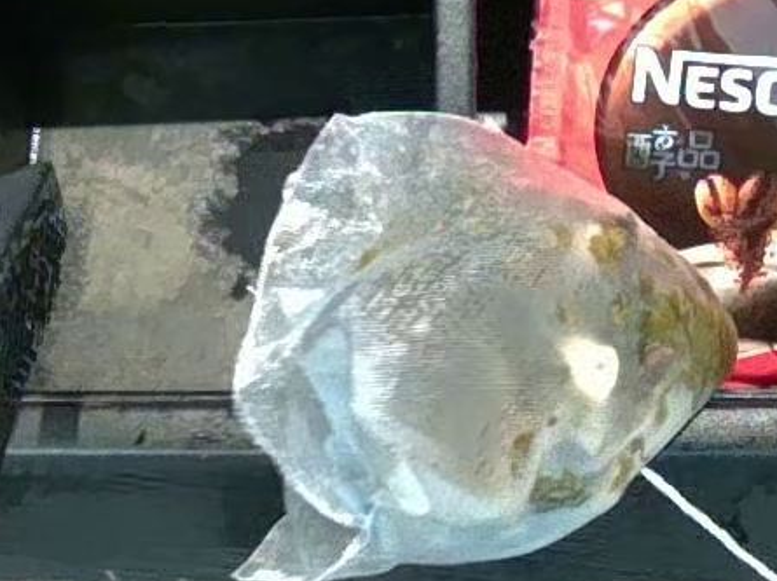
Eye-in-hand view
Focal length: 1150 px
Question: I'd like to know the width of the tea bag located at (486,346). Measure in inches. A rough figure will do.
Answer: 2 in.

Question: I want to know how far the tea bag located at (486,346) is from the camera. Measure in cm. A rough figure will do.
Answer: 11 cm.

